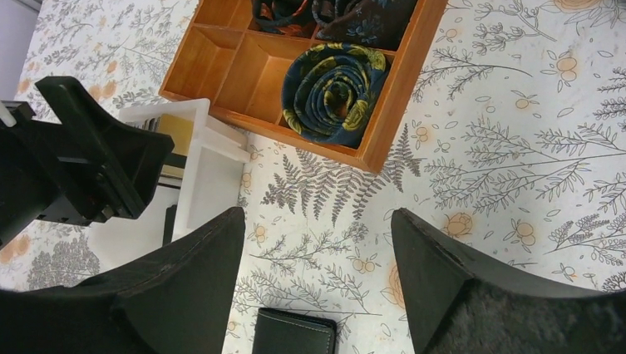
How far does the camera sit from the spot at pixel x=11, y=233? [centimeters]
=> The spot at pixel x=11, y=233 sits about 20.1cm away.
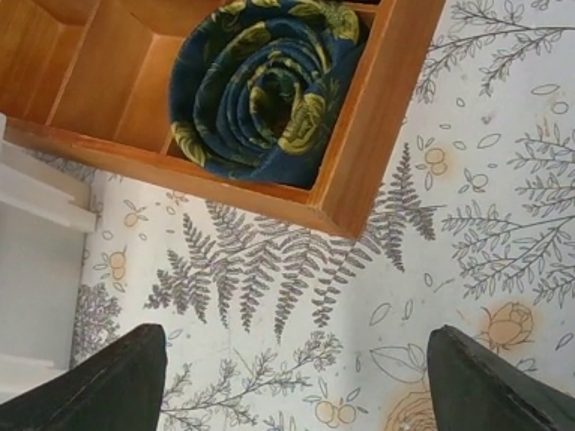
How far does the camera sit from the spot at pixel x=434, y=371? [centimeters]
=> The spot at pixel x=434, y=371 sits about 14.0cm away.
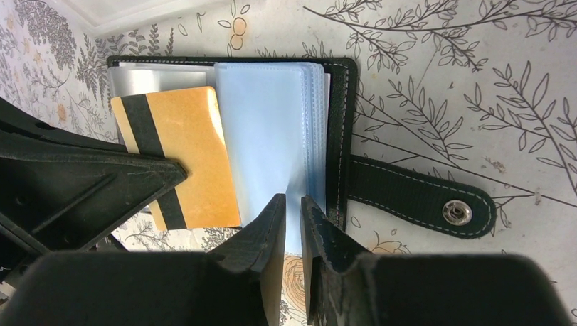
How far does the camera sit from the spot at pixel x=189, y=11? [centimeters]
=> The spot at pixel x=189, y=11 sits about 14.1cm away.
